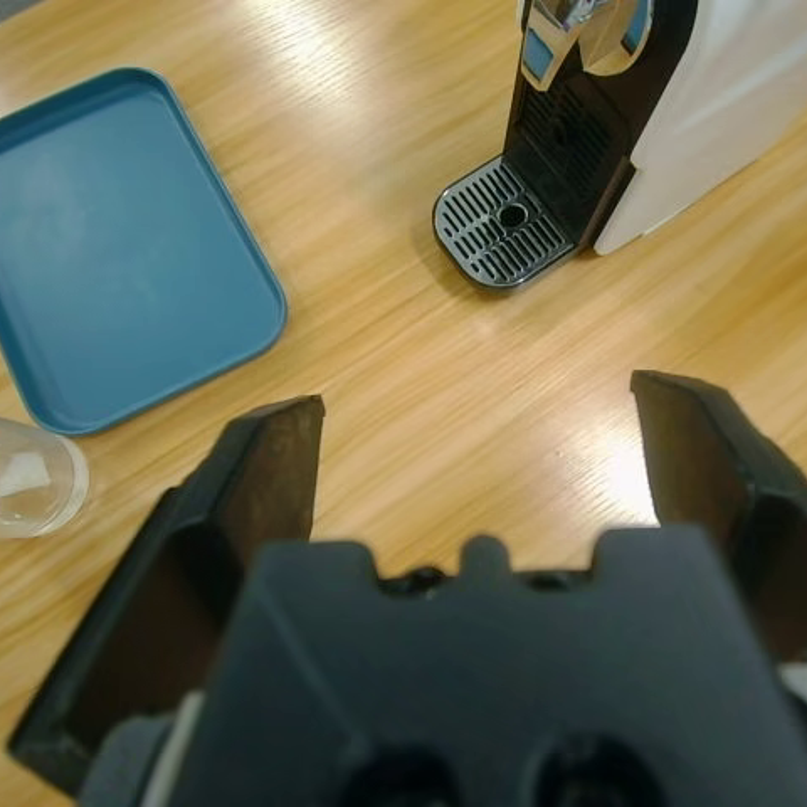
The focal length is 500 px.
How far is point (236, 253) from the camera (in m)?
0.341
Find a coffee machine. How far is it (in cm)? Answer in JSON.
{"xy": [644, 100], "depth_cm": 22.2}
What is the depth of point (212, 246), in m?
0.340
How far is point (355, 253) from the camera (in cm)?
35.0
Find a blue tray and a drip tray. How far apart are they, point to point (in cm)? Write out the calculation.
Blue tray: pixel (125, 281), depth ≈ 33.1 cm
Drip tray: pixel (501, 236), depth ≈ 33.9 cm
Gap across the image ≈ 25.4 cm
Depth gap = 33.9 − 33.1 = 0.8 cm
Straight-line distance = √(gap across the image² + depth gap²) = √(25.4² + 0.8²) = 25.4 cm
